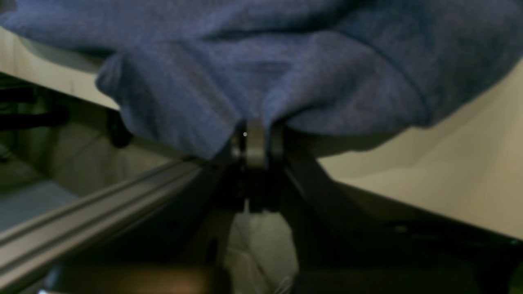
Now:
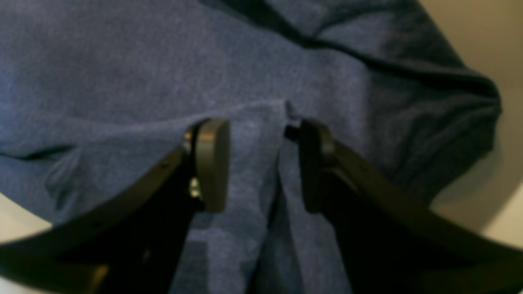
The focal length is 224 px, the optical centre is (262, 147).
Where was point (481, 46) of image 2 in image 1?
out of view
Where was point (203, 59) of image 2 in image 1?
out of view
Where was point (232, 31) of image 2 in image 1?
out of view
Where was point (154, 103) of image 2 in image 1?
out of view
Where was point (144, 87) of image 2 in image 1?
out of view
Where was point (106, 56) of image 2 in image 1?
out of view
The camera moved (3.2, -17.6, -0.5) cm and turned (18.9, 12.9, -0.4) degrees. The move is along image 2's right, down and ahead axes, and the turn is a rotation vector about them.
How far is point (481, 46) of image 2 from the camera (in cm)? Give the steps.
In image 1: out of view, so can't triangulate
Depth by eye: about 14.4 cm
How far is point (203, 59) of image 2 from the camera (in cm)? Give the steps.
In image 1: out of view, so can't triangulate
Depth by eye: about 15.8 cm
